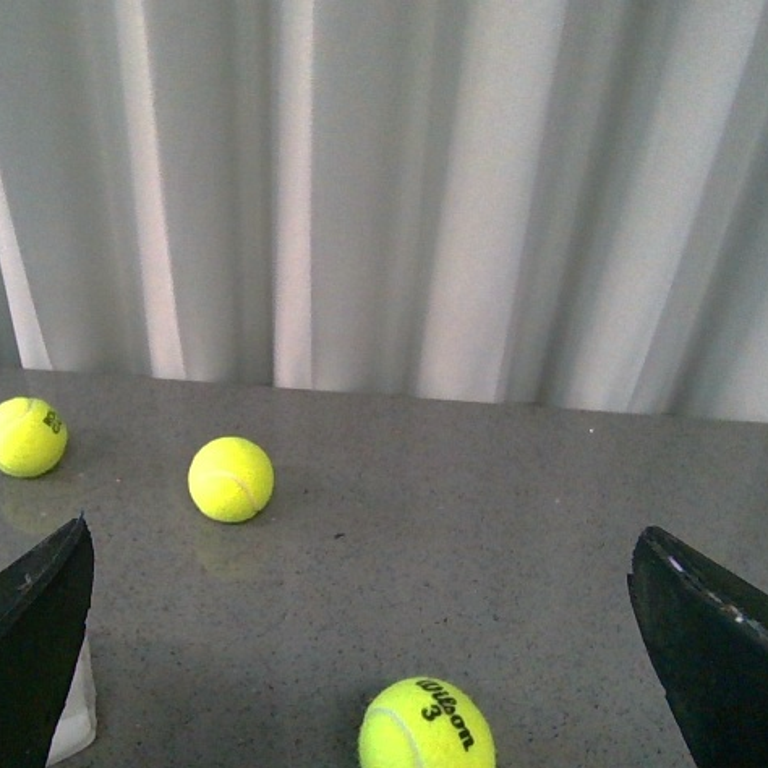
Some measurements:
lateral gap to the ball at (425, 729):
Right by 0.051 metres.
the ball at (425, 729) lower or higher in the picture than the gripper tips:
Lower.
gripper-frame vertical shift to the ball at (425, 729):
Down by 0.216 metres.
